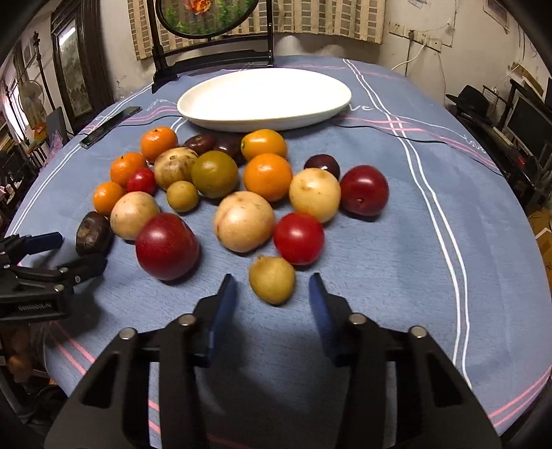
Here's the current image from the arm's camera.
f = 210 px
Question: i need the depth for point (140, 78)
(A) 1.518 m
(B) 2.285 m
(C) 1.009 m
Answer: (C) 1.009 m

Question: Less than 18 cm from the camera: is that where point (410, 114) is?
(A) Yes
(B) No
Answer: (B) No

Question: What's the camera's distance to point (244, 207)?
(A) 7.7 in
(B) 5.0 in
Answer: (B) 5.0 in

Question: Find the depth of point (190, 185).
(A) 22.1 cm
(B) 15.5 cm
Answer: (B) 15.5 cm

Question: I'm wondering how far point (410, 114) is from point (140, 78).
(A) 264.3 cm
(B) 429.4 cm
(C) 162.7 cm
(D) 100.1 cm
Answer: (C) 162.7 cm

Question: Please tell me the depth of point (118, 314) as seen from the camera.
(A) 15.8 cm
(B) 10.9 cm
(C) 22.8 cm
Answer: (B) 10.9 cm

